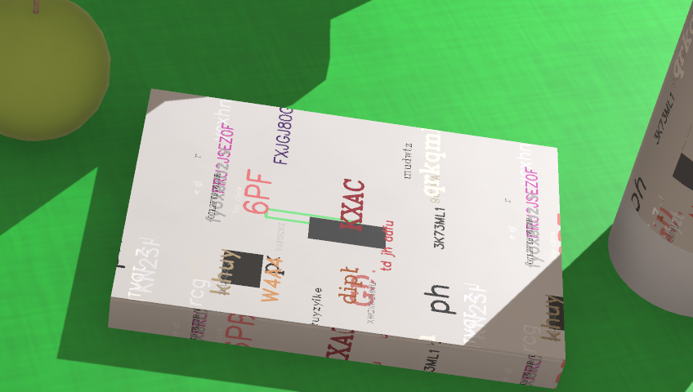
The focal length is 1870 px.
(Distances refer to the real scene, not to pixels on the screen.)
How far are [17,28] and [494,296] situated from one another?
247mm

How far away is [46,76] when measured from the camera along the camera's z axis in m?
0.843

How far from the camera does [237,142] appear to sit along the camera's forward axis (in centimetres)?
88.0

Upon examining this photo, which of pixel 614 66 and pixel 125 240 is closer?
pixel 125 240

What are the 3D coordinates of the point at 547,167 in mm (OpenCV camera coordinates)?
(97, -14, 899)

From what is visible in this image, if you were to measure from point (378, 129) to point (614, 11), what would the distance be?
0.194m

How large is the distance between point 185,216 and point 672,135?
21.9 centimetres

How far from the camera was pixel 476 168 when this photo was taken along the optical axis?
2.924ft

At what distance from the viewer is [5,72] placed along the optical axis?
84.1 centimetres

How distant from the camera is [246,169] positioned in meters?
0.868

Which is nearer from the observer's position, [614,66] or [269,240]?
[269,240]

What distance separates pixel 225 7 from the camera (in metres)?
0.978

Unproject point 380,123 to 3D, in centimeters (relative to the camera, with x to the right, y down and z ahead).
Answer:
(1.6, -3.5, 90.4)

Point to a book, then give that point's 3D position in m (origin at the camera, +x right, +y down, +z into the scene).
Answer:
(344,240), at (-0.001, 0.020, 0.845)

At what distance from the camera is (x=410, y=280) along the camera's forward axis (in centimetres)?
83.4

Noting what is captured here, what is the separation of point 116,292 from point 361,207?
0.414 feet

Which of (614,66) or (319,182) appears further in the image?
(614,66)

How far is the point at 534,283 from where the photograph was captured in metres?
0.843
